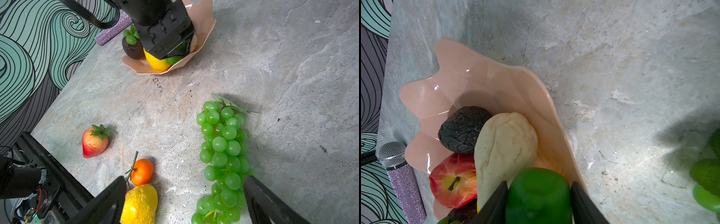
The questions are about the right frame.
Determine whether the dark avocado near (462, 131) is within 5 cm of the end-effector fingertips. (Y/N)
N
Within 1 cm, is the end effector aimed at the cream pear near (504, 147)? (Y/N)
N
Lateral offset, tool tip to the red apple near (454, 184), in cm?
Should be 9.7 cm left.
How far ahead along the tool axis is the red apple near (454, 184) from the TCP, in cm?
Close to 3.8 cm.
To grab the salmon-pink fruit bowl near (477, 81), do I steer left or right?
Left, judging by the image.
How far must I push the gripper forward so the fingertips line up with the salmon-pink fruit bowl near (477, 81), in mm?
About 92 mm.
